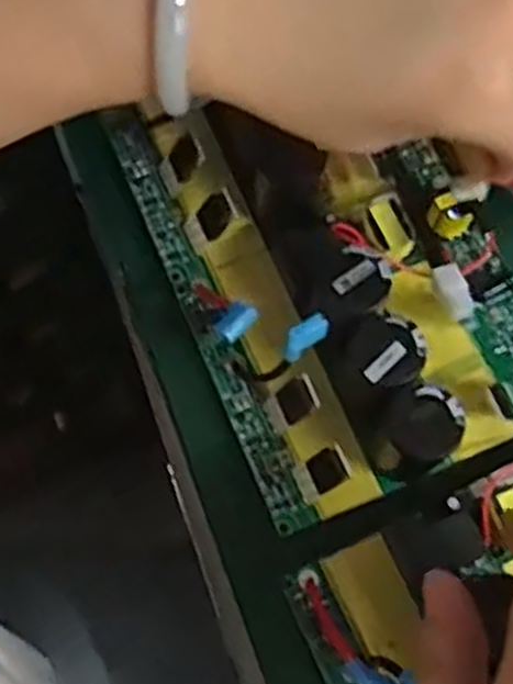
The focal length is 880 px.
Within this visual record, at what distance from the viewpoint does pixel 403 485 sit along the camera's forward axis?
0.37m

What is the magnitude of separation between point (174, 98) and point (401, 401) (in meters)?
0.14

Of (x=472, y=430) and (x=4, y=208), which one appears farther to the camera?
(x=4, y=208)

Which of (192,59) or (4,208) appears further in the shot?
(4,208)

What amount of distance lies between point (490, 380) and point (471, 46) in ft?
0.59

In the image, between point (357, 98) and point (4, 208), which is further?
point (4, 208)

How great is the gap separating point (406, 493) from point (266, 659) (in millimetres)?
90

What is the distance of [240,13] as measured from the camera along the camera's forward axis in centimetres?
25.0

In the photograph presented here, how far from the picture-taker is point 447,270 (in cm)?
35.5

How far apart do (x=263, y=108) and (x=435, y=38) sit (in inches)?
2.13

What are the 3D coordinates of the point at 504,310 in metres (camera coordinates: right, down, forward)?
(0.111, -0.014, 0.394)

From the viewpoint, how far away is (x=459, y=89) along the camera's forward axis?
0.25 m

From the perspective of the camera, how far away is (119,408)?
1.06 meters

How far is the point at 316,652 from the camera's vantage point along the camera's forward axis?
0.35 metres

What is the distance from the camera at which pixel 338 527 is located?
36.5 centimetres

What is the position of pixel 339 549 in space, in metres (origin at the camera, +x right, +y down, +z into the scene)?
(0.035, 0.086, 0.363)

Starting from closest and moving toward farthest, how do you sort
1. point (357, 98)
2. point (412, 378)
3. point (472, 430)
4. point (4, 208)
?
point (357, 98)
point (412, 378)
point (472, 430)
point (4, 208)

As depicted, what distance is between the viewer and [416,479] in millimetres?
373

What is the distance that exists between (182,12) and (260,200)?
0.465 ft

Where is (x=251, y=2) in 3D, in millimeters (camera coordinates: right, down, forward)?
(-2, -95, 248)

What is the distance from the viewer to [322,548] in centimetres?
36.3

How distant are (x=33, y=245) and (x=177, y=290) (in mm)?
307

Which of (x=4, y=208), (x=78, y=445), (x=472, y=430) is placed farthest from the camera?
(x=78, y=445)
